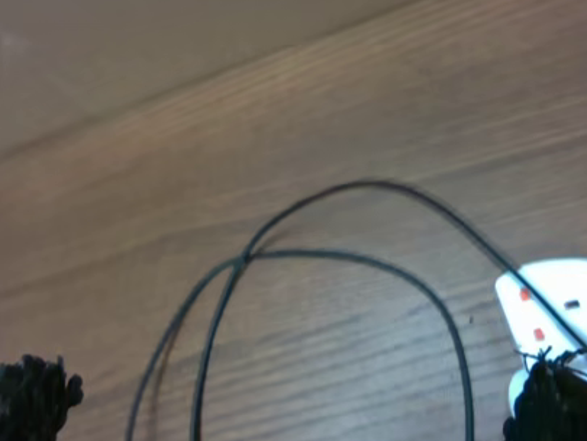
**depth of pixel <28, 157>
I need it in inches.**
Its depth is about 19.9 in.

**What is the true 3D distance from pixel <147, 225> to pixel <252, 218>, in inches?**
About 4.0 in.

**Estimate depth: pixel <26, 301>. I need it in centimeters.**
43.1 cm from the camera.

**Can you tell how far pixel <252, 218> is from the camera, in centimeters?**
Looks like 38.2 cm.

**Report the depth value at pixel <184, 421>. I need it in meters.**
About 0.338 m.

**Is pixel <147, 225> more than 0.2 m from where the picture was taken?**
Yes

